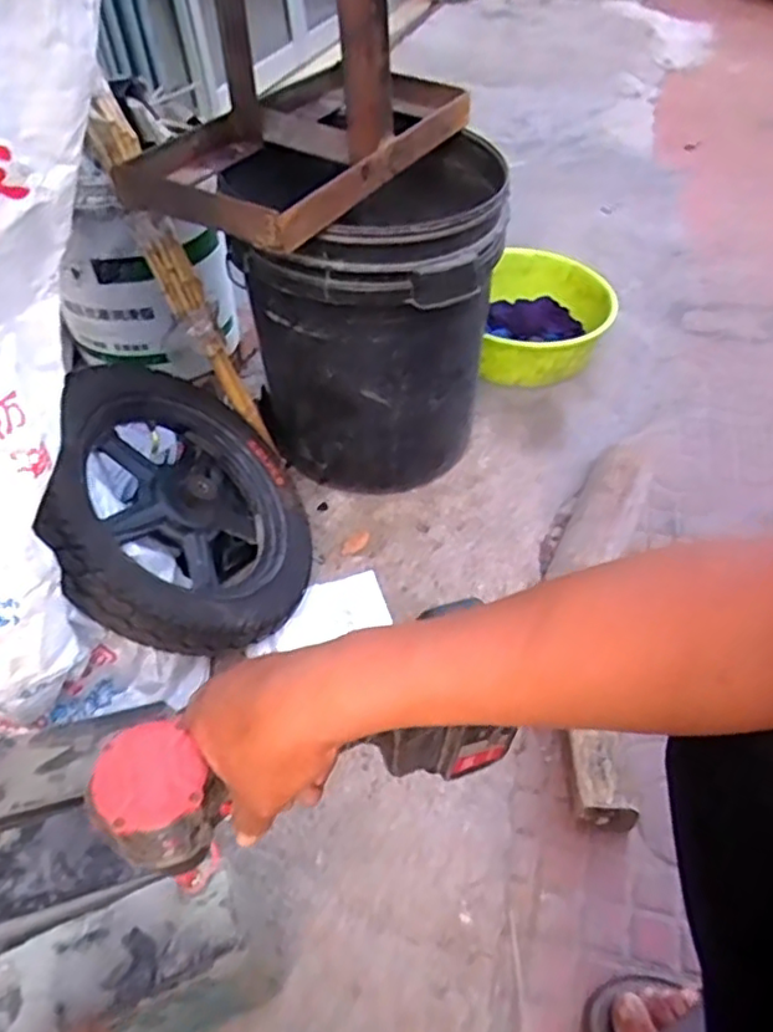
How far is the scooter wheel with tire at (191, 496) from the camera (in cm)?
84.9
